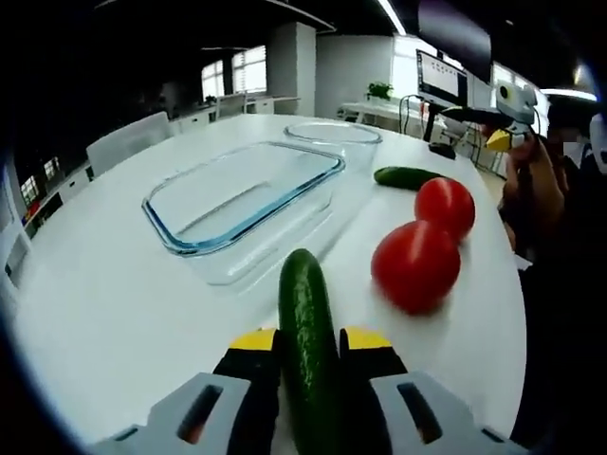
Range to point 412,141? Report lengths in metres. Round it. It's about 0.57 m away.
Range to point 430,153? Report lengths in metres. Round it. It's about 0.49 m away.
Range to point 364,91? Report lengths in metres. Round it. It's about 3.59 m away.
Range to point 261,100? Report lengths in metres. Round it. It's about 2.44 m away.
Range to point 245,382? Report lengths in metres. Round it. It's about 0.05 m away.
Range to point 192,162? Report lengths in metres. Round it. It's about 0.38 m away.
